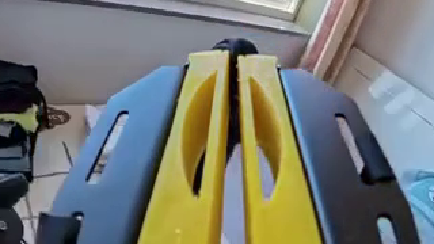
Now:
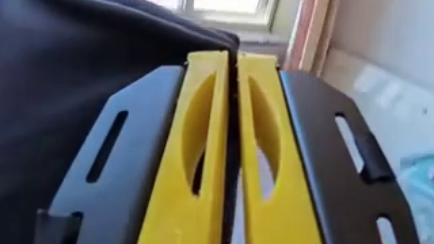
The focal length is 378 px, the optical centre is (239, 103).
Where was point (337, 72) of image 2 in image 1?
[354, 74]
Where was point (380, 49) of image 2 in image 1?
[403, 57]
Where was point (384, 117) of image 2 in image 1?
[392, 126]
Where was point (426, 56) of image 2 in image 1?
out of view
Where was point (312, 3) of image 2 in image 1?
out of view
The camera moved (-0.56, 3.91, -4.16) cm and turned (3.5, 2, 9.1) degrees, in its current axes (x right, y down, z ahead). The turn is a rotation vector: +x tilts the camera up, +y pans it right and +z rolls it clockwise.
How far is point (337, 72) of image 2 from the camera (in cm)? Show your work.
Same point in image 1: (354, 74)
Lens distortion: small
Corrected for the turn = (354, 74) rotated by (-3.5, -2, -9.1) degrees = (335, 81)
Disparity in y = 81 − 72 = 9 px, too small to triangulate
Depth ≈ 258.8 cm
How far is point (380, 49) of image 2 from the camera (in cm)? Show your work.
Same point in image 1: (403, 57)
Lens distortion: too large to triangulate
Depth ≈ 238.2 cm
